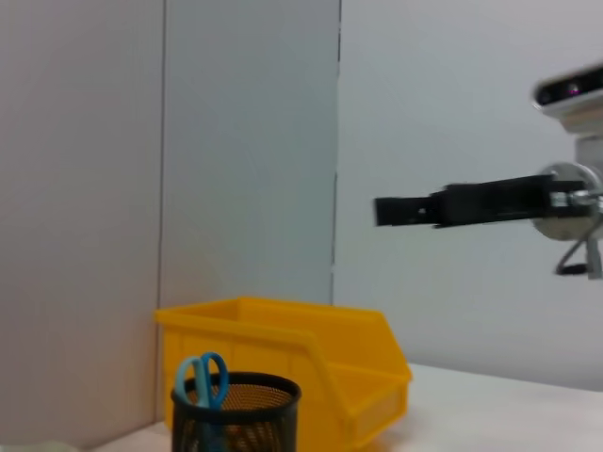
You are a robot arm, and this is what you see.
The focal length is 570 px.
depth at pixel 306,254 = 87.0 cm
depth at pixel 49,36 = 47.9 cm
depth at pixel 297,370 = 48.4 cm
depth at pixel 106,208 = 53.6 cm
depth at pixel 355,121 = 92.5 cm
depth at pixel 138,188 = 57.0 cm
